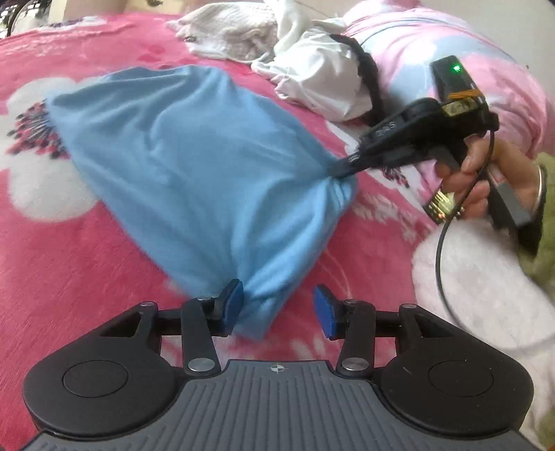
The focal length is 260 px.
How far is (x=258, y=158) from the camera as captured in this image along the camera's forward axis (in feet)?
0.744

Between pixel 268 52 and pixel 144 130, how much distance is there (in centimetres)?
46.5

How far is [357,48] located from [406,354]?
0.552 m

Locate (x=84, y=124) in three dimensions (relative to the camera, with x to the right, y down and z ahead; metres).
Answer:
(-0.160, -0.086, 0.156)

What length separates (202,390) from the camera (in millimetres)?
51

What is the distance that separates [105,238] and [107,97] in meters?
0.152

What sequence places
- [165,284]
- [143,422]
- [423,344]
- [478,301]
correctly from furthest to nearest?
[478,301]
[165,284]
[423,344]
[143,422]

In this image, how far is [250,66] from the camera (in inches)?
19.13

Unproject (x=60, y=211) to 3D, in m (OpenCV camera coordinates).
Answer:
(-0.142, -0.011, 0.124)

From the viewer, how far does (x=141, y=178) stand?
0.160 meters

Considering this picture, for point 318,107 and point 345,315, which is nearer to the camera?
point 345,315

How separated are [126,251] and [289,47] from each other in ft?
1.729

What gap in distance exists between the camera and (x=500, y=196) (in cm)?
17.5

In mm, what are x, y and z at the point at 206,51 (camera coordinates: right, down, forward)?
(-147, -358, 423)

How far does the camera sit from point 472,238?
219 millimetres

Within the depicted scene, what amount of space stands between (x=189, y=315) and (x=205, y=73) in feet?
1.013

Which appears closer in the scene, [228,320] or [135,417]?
[135,417]

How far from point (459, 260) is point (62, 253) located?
1.102 feet

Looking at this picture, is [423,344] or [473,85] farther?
[473,85]

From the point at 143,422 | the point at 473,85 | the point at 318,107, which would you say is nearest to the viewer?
the point at 143,422

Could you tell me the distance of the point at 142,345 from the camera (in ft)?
0.210

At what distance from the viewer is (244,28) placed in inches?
18.21

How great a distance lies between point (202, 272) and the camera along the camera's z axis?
150 millimetres
